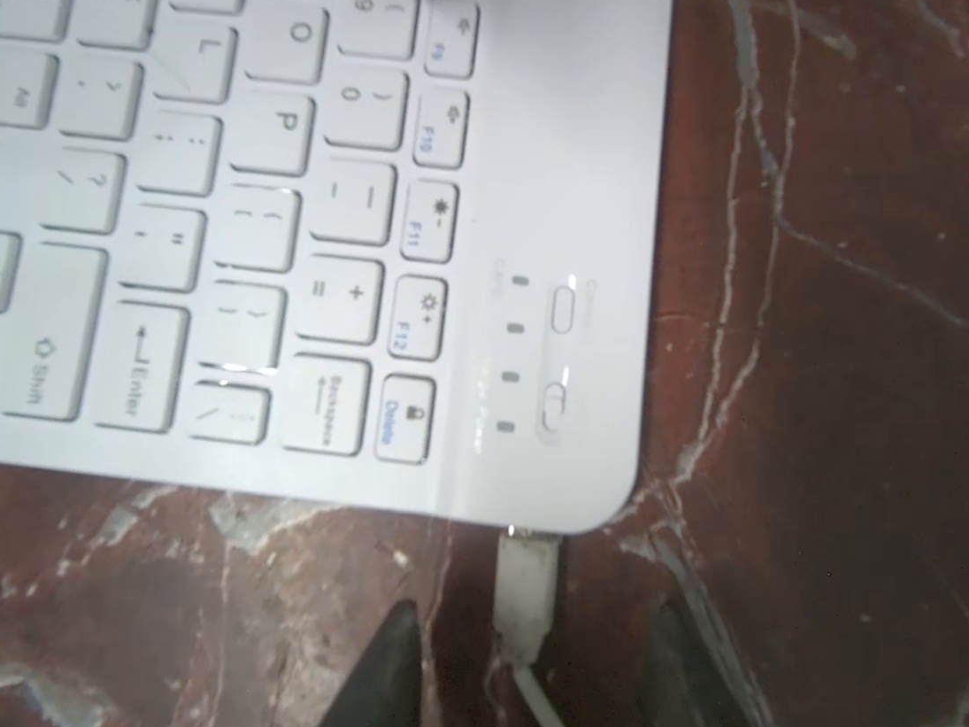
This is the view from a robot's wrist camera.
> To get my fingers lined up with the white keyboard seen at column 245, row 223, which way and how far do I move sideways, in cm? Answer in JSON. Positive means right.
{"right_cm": -5.3}
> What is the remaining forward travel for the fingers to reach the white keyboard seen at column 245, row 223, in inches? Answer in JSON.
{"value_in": 1.6}
